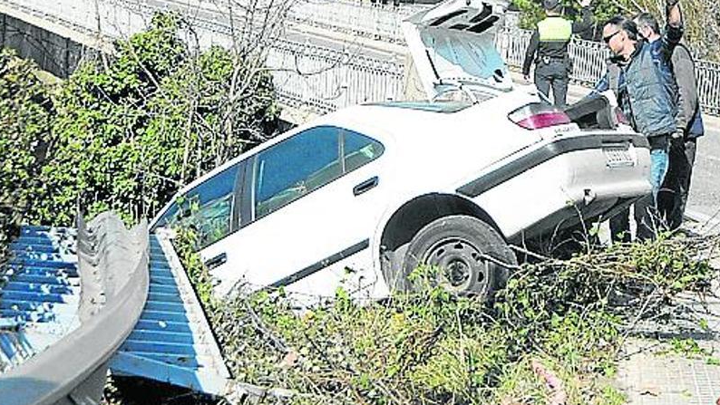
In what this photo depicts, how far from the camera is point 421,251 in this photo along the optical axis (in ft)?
25.1

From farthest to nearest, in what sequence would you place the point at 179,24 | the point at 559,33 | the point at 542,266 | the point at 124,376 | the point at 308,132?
the point at 179,24 → the point at 559,33 → the point at 308,132 → the point at 542,266 → the point at 124,376

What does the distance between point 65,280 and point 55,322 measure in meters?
1.12

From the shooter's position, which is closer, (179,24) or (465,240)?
(465,240)

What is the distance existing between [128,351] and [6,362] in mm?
1120

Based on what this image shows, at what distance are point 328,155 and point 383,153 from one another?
0.45 m

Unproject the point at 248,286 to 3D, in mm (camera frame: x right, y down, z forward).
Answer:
(-693, 522, 7811)

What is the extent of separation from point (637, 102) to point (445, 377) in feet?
11.6

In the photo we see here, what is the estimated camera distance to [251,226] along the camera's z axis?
27.4ft

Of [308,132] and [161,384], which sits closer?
[161,384]

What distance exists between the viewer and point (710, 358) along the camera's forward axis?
7228 millimetres

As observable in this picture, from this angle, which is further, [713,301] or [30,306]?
[713,301]

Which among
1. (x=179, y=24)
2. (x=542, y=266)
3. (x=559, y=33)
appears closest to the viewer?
(x=542, y=266)

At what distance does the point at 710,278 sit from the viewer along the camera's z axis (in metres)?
7.16

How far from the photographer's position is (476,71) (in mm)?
10405

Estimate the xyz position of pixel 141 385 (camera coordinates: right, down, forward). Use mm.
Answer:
(-1053, 885, 6093)

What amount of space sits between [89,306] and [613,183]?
3.68 m

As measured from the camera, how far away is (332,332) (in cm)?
675

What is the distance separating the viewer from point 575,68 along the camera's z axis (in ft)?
102

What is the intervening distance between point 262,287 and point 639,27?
3575 mm

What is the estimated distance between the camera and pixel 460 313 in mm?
6870

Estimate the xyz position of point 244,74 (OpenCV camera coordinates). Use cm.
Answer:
(-132, -146, 1437)

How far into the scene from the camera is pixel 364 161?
26.6ft
